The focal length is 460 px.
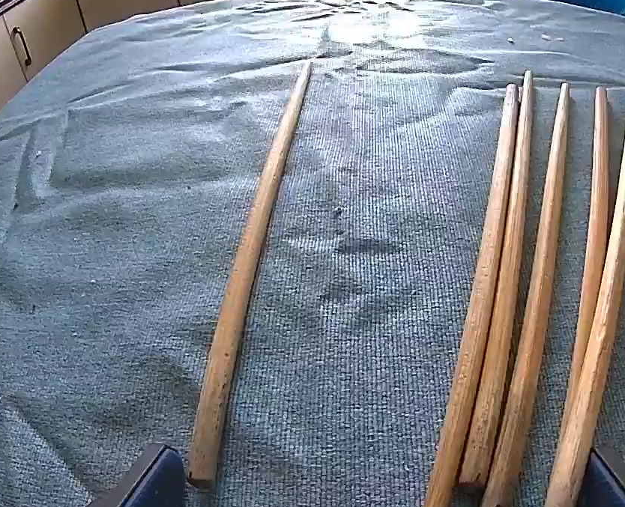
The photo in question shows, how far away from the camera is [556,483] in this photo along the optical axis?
0.293 ft

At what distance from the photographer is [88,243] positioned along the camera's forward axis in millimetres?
177

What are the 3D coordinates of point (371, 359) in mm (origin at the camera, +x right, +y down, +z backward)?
(16, 29, -126)

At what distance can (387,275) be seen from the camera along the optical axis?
146mm

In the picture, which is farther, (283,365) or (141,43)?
(141,43)

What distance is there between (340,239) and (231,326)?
1.91 inches

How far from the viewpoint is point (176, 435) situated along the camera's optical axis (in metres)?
0.12

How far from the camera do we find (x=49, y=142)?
0.823 feet

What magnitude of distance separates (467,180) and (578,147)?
6.8 centimetres

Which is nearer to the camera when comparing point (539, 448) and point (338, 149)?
point (539, 448)

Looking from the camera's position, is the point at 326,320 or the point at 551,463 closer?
the point at 551,463

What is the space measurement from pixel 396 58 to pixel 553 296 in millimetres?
191

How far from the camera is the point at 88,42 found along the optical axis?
40.0cm

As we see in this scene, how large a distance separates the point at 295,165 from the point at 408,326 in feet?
0.30

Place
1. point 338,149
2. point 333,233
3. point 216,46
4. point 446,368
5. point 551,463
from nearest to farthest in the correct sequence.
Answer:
point 551,463, point 446,368, point 333,233, point 338,149, point 216,46

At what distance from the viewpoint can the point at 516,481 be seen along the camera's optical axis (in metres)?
0.09

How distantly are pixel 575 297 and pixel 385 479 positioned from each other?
8.5cm

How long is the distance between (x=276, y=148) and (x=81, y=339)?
0.11 meters

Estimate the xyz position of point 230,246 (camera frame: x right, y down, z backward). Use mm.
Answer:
(-29, -3, -163)

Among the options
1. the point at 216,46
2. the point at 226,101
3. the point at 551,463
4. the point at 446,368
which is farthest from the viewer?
the point at 216,46

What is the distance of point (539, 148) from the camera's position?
7.40 inches

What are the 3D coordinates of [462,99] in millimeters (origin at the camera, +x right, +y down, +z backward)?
(75, -82, -223)

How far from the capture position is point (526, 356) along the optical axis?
11.5 centimetres
